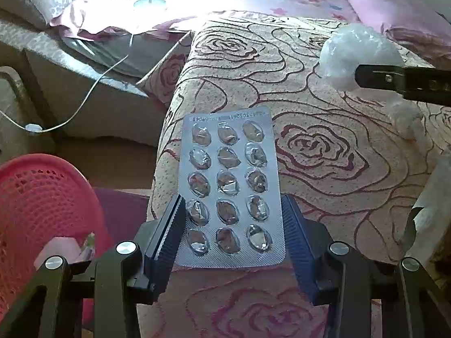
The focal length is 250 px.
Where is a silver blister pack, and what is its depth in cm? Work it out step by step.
Position in the image: (229, 188)
Edges: (180, 193), (279, 184)
Apparent size = sqrt((279 - 180)**2 + (193 - 184)**2) = 99 px
Actual size ~ 5.3 cm
Distance = focal length * actual size / apparent size = 250 * 5.3 / 99 = 13.4 cm
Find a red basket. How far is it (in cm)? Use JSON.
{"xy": [35, 199], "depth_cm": 24.6}
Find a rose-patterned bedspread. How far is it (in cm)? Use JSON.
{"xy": [225, 332], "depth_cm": 10.6}
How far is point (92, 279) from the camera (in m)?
0.062
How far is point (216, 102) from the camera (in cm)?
20.8
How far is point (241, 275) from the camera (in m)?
0.128
